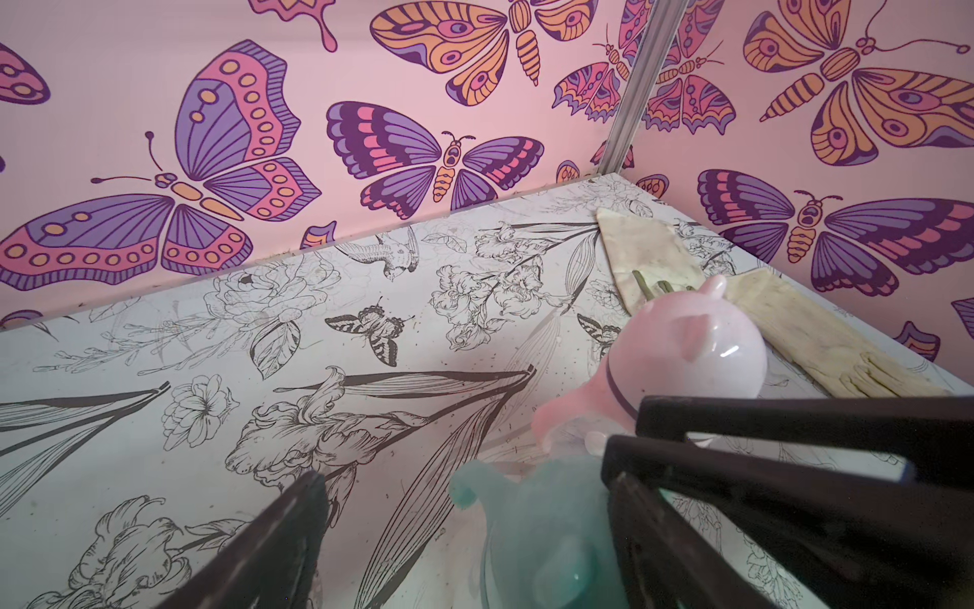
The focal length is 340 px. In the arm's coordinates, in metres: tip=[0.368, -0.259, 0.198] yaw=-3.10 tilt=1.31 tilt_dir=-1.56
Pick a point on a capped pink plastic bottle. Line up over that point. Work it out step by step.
Capped pink plastic bottle: at (685, 348)
Where the gripper would land: below the picture
Gap right in the picture ≈ 0.101 m
Gap up in the picture ≈ 0.066 m
Picture right, in the arm's axes = (cos(yaw), sin(yaw)) = (cos(-3.10), sin(-3.10)) = (-0.999, -0.042)
Picture up, in the arm's axes = (-sin(yaw), cos(yaw)) = (0.042, -0.999)
Move = gap right × picture right + gap up × picture up = 0.101 × (-0.999, -0.042) + 0.066 × (0.042, -0.999) = (-0.098, -0.070) m
Target = tip + move = (0.368, -0.259) + (-0.098, -0.070) = (0.270, -0.329) m
Length of the move = √((-0.098)² + (-0.070)²) = 0.120 m
Already lined up (within 0.02 m)? 0.120 ≥ 0.02, so no
